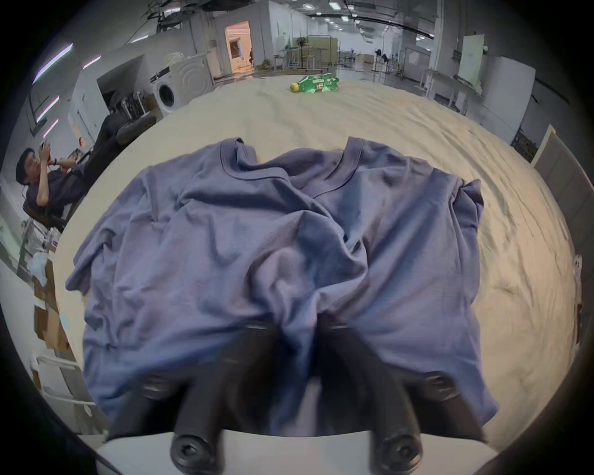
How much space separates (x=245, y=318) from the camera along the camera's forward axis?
0.111 m

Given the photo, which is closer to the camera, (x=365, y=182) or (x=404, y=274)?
(x=404, y=274)

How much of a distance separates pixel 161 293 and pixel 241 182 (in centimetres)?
13.0

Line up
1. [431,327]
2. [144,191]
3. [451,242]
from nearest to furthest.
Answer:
[431,327], [451,242], [144,191]

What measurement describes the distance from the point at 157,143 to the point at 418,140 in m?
0.579

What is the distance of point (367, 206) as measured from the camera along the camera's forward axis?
0.470 feet

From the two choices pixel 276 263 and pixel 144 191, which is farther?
pixel 144 191

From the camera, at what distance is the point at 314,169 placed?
0.579ft

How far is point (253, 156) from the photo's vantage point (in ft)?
0.627

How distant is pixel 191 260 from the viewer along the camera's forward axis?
0.137 m

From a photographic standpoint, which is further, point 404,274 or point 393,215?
point 393,215

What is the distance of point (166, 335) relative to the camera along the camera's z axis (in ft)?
0.340

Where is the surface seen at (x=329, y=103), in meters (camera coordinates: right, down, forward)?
(0.076, -0.318, 0.332)

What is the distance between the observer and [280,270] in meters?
0.128

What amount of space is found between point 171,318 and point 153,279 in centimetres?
4.2

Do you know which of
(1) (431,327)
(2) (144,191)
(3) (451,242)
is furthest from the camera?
(2) (144,191)

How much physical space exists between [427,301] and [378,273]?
0.175 ft

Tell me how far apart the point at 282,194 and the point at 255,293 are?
0.089m

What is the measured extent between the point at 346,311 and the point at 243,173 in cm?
16.2

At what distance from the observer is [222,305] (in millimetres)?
112

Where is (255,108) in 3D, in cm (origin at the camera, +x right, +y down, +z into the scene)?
(-9.8, -30.5, 33.5)

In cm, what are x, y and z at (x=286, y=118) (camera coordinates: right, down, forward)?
(-2.0, -22.2, 27.9)

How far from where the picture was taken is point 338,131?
24.3 centimetres
